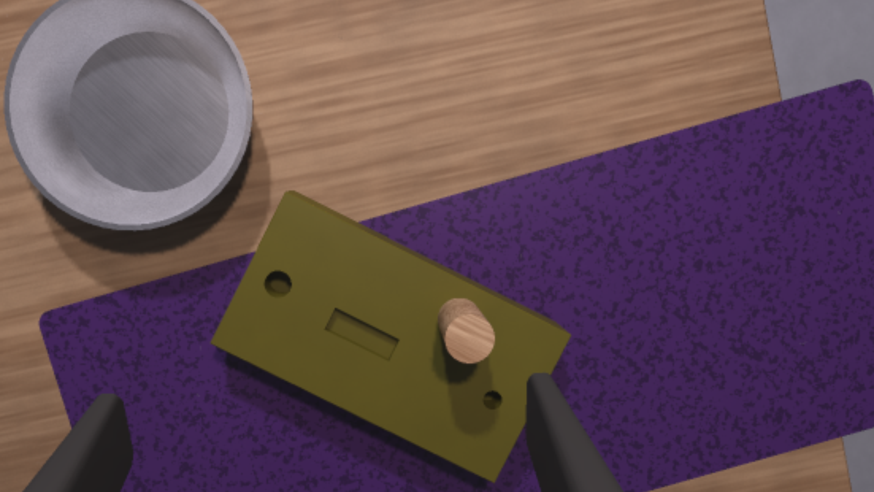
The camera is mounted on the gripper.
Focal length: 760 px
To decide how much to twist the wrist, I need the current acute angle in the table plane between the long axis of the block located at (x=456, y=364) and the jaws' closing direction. 29°
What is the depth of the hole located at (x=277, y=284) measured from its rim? 0.7 in
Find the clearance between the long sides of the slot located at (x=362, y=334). 0.5 in
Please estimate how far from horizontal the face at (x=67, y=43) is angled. 60°
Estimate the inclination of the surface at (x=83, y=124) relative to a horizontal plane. 0°
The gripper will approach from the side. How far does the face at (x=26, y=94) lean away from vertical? 19°
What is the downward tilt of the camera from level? 83°
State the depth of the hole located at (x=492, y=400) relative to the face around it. 0.7 in
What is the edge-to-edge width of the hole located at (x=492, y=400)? 0.4 in
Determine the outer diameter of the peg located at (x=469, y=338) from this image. 0.9 in
